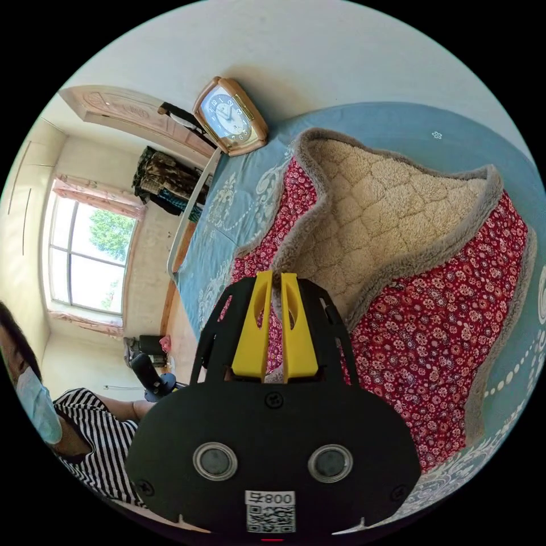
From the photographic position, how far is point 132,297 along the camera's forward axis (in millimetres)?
1985

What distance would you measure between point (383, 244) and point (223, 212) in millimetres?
522

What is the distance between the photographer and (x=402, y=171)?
143 millimetres

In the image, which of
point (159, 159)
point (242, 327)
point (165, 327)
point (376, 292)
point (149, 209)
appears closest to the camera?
point (242, 327)

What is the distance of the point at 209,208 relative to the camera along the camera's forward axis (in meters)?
0.645

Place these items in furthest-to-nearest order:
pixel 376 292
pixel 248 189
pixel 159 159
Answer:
1. pixel 159 159
2. pixel 248 189
3. pixel 376 292

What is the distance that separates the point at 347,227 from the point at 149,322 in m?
3.308

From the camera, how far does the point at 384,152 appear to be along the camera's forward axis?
15.2 cm

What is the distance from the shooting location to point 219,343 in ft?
0.220

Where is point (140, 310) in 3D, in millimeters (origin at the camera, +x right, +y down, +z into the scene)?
(-2305, 573, 2137)

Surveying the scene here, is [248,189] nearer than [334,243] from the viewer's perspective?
No

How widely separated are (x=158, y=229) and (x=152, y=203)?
392 millimetres

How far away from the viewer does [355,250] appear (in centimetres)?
18.4

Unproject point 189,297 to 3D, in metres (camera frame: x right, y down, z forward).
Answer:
(-0.361, 0.084, 0.616)

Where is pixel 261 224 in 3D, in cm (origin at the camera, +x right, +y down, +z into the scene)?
(-3.3, -12.7, 37.4)

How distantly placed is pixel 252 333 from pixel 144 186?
187.7cm

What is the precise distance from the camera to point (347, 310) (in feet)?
0.592

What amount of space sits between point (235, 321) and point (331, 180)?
0.740 feet

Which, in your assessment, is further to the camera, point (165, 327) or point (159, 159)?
point (165, 327)

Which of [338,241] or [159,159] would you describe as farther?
[159,159]

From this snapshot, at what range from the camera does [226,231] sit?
0.488 metres

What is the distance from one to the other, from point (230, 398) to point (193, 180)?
1.739m

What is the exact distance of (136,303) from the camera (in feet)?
6.752
